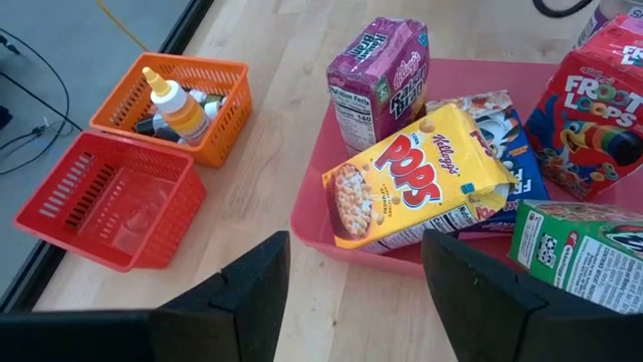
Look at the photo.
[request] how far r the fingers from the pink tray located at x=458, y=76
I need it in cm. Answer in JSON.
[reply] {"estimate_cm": 24.1}
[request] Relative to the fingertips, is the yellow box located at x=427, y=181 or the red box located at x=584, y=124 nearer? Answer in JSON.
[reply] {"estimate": "yellow box"}
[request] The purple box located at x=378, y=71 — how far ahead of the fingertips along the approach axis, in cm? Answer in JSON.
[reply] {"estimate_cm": 13.0}
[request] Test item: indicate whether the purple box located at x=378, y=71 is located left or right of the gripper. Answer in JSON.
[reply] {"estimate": "right"}
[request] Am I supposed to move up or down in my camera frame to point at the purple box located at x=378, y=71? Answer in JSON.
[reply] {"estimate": "up"}
